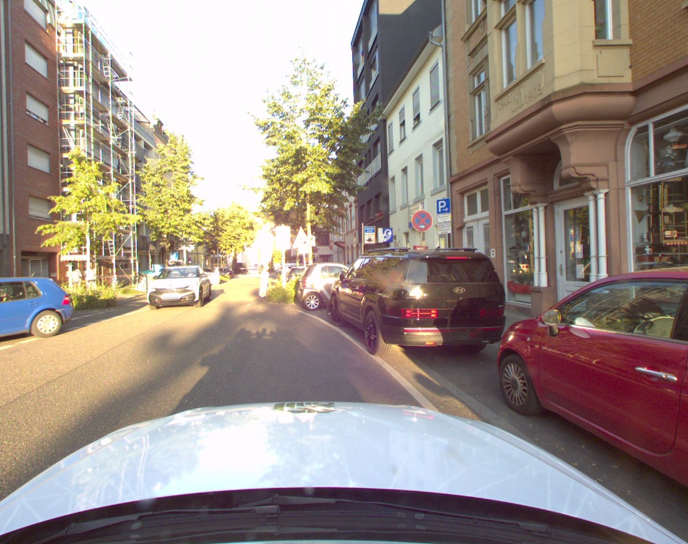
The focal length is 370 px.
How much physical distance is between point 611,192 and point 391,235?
44.4 ft

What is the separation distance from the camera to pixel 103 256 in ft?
73.3

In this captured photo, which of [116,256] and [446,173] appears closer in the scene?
[446,173]

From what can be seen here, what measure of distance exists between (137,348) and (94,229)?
37.8 feet

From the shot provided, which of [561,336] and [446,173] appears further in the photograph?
[446,173]

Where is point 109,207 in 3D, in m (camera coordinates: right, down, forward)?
(-10.52, -2.86, 15.42)

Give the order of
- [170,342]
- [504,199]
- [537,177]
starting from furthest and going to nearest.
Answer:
[504,199] → [537,177] → [170,342]

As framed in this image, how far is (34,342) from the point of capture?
7389 mm

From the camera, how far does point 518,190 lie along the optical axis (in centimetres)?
944

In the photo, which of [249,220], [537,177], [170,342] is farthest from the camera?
[249,220]

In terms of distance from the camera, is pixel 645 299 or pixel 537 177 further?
pixel 537 177

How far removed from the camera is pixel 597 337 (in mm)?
3061

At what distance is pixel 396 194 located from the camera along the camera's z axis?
21.6m

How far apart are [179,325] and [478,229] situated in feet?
33.3

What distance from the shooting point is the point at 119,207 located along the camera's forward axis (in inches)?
605

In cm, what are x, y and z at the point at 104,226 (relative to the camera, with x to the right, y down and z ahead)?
(-989, -185, 1423)

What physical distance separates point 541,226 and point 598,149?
2.16m

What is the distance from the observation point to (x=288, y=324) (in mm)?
9063

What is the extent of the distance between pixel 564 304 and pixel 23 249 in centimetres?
2346

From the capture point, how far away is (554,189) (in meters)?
9.39

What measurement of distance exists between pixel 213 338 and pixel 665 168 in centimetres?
883

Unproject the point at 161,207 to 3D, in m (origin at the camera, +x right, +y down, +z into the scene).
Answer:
(-11.85, -4.12, 22.76)

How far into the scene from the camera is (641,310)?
9.72ft
